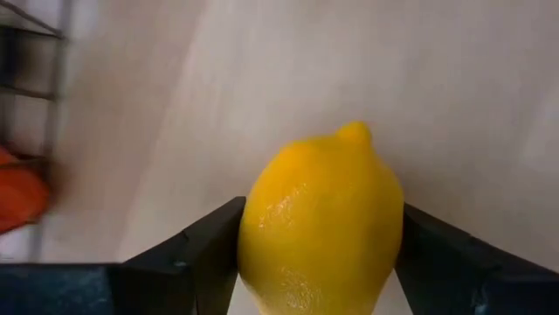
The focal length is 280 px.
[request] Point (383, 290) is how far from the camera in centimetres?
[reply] Depth: 11.4 cm.
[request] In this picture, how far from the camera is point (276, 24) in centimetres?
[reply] About 11.4 cm from the camera.
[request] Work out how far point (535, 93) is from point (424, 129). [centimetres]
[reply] Just about 4.2 cm.
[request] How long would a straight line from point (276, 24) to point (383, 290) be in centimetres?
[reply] Looks like 11.7 cm.
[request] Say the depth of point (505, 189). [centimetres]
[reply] Maybe 10.7 cm.
